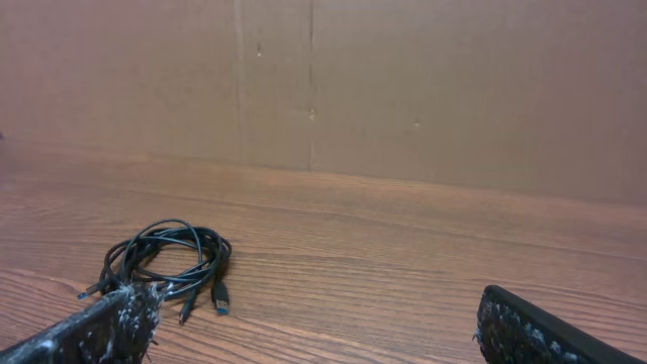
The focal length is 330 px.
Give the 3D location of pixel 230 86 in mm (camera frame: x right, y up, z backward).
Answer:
(-174, 183, -636)

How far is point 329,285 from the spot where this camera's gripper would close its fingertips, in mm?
286

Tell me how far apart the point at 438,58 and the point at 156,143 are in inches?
23.79

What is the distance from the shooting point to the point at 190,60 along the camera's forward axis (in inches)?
25.00

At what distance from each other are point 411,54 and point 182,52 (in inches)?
16.96

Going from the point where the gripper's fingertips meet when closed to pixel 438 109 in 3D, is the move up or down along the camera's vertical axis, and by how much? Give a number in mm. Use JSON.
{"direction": "up", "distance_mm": 157}

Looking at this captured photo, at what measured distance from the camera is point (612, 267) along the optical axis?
40.1 centimetres

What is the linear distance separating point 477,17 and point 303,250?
0.436 m

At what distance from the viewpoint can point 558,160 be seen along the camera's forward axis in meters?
0.551

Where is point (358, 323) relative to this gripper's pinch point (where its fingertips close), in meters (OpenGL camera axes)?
(0.037, -0.105, -0.226)

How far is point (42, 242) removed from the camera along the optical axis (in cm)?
43.4

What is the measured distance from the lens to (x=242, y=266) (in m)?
0.395

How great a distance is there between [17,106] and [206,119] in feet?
1.676

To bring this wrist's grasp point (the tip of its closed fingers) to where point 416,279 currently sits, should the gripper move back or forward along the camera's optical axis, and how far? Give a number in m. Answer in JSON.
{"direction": "forward", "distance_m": 0.283}

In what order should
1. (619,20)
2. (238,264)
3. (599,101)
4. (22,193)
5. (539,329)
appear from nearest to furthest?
(539,329) < (238,264) < (619,20) < (599,101) < (22,193)

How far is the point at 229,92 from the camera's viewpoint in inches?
25.26

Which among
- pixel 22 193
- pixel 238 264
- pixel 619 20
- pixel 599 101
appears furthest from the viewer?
pixel 22 193

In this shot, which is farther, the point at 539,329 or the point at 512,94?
the point at 512,94

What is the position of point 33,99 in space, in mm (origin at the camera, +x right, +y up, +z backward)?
(-676, 190, -765)

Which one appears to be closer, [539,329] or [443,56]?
[539,329]

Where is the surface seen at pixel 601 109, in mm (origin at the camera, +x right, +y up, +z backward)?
(439, 111, -508)

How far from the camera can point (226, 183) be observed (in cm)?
60.8

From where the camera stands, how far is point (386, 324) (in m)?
0.320

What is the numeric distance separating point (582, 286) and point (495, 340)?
385 mm

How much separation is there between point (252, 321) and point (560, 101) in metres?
0.556

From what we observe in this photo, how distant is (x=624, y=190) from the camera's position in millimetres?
545

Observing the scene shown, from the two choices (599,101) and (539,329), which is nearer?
(539,329)
